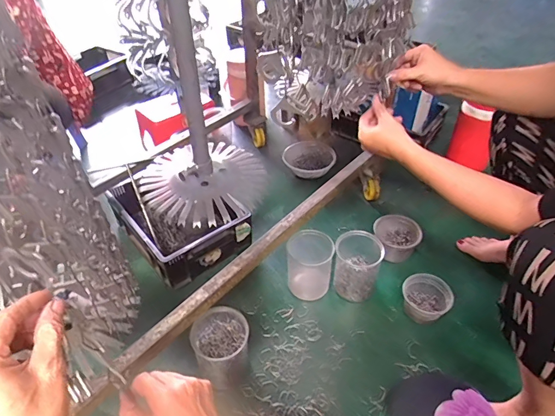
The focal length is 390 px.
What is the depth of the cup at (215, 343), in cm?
77.0
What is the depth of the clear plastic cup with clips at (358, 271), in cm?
92.1
